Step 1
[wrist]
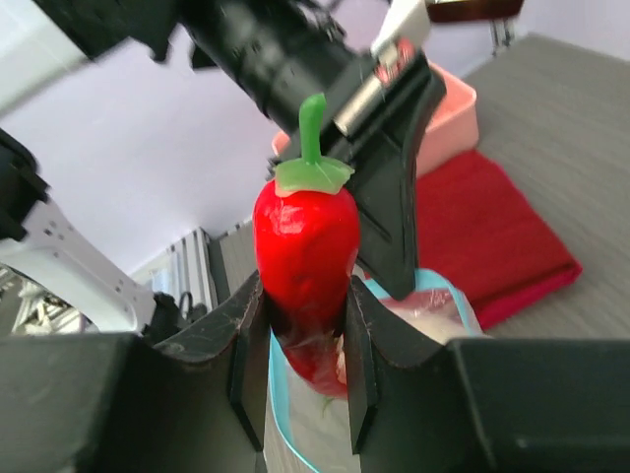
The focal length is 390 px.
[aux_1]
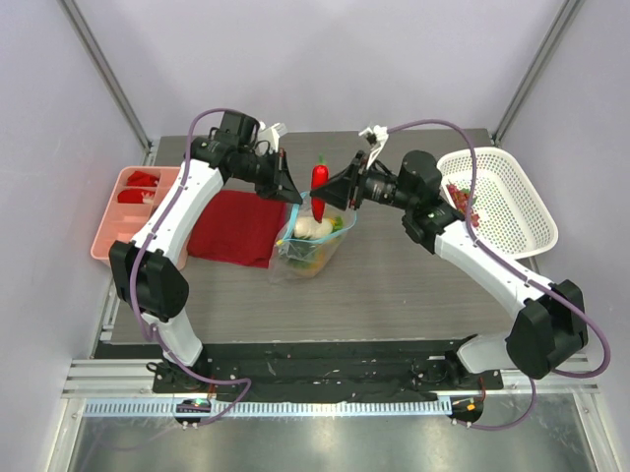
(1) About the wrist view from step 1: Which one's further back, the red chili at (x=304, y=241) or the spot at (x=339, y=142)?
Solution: The spot at (x=339, y=142) is the farther one.
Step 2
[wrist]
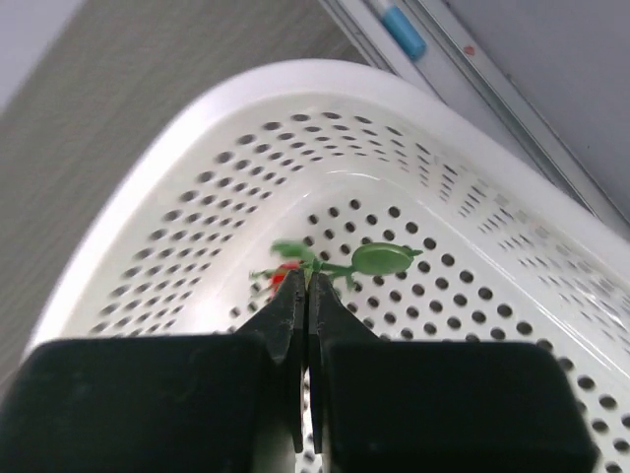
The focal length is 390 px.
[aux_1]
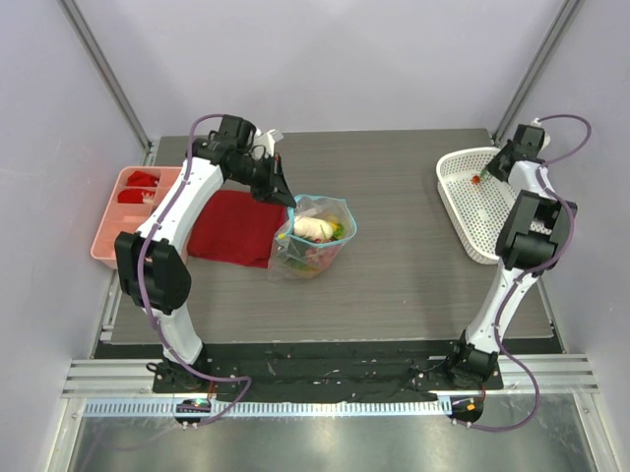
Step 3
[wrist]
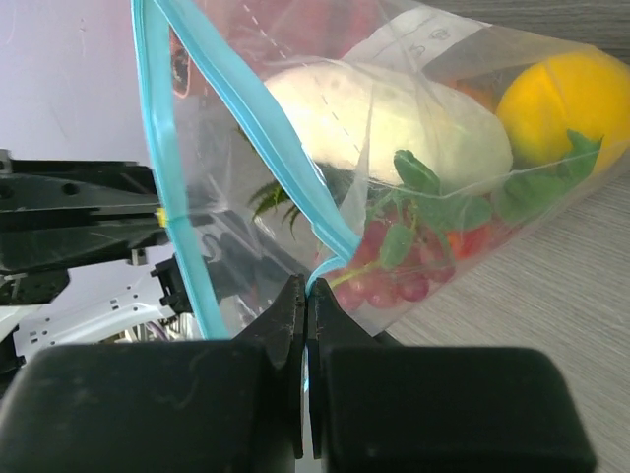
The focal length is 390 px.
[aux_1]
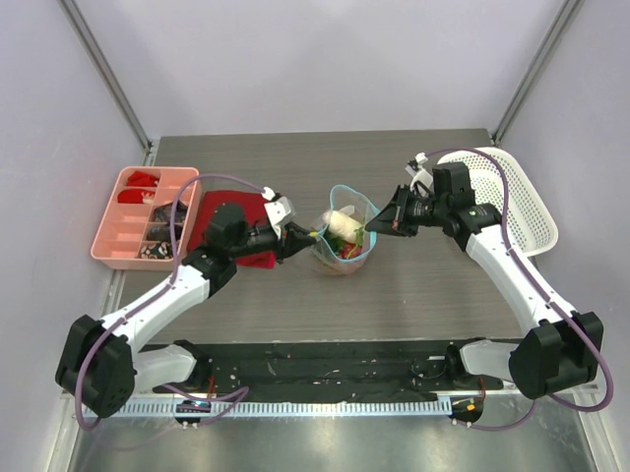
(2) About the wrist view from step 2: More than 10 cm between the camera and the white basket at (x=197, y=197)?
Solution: Yes.
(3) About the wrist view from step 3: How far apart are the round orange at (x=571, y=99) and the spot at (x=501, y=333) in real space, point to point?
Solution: About 20.2 cm apart.
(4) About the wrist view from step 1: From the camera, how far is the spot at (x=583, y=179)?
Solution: Its depth is about 47.4 cm.
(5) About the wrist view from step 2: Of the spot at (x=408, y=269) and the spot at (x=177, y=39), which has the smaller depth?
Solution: The closer one is the spot at (x=408, y=269).
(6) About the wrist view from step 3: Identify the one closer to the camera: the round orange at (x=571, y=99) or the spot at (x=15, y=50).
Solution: Should be the round orange at (x=571, y=99).
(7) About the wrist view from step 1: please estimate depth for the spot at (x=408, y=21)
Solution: Roughly 18.2 cm from the viewpoint.
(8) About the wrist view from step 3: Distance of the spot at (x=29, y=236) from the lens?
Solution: The spot at (x=29, y=236) sits about 22.6 cm away.
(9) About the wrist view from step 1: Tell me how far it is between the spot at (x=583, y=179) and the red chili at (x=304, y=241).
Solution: 50.8 cm
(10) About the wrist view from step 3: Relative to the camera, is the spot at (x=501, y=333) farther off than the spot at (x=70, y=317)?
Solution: No.
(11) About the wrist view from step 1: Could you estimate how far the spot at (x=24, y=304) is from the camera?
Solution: 100.7 cm, roughly.
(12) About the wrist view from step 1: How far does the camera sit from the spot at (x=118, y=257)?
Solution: I'd say 81.5 cm.
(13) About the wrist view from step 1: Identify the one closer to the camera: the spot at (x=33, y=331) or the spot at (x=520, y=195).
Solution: The spot at (x=520, y=195) is in front.
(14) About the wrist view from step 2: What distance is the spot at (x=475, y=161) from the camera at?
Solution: About 11.0 cm from the camera.
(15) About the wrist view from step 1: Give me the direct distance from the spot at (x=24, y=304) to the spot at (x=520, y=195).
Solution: Around 117.4 cm, point to point.
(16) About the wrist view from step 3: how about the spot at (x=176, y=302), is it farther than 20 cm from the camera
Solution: Yes.
